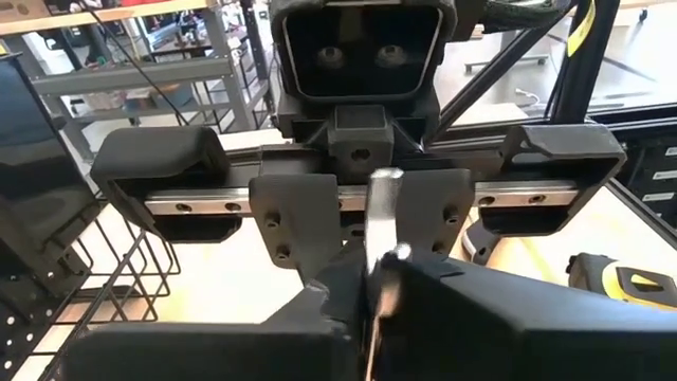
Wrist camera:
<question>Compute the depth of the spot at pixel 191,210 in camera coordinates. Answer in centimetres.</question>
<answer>14.3</answer>
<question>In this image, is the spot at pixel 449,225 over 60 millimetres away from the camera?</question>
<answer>Yep</answer>
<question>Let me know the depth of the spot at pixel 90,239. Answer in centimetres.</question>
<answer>43.6</answer>
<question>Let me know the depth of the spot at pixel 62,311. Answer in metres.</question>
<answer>0.339</answer>
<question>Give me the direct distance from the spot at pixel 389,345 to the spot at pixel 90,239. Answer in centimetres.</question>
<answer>48.5</answer>
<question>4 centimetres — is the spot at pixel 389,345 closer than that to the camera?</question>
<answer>Nope</answer>
